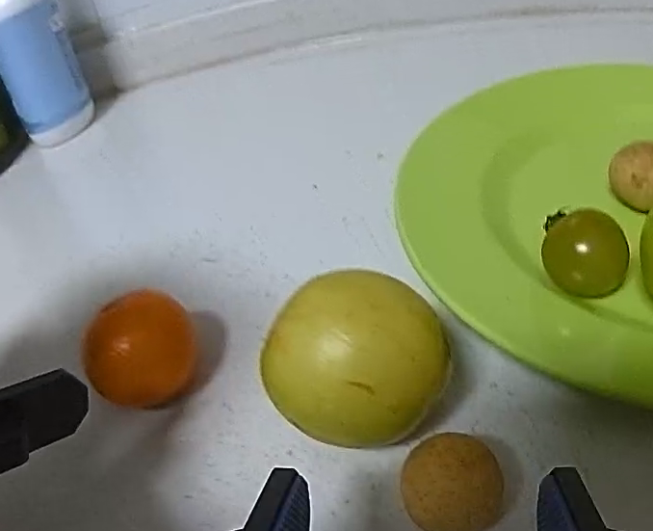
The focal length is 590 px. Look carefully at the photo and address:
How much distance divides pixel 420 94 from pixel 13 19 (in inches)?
11.42

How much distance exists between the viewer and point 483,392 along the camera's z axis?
0.564 ft

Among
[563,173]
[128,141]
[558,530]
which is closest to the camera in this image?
[558,530]

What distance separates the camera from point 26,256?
30.8 centimetres

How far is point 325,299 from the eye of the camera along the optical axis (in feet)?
0.495

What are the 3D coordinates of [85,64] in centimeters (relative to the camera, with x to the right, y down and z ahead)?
(-21.0, -17.3, 46.0)

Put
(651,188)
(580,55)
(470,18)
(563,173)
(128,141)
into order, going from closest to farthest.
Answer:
1. (651,188)
2. (563,173)
3. (580,55)
4. (128,141)
5. (470,18)

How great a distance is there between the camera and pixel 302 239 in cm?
25.1

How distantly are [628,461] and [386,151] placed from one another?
19.3cm

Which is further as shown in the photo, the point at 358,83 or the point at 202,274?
the point at 358,83

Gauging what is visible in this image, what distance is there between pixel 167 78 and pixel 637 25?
369 millimetres

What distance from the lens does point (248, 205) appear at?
0.927 ft

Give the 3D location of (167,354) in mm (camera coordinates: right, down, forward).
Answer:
(-51, 27, 183)

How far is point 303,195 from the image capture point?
278 millimetres

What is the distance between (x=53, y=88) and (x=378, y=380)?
37.3cm

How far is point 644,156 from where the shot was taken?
0.197 m

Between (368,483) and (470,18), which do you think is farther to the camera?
(470,18)

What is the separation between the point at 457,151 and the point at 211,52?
283 millimetres

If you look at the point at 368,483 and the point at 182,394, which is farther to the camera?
the point at 182,394

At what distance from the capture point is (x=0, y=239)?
334 mm

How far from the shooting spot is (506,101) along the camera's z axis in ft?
0.883

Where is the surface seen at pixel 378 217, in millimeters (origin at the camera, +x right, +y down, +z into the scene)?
(22, -20, 251)

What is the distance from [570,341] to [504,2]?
13.44 inches
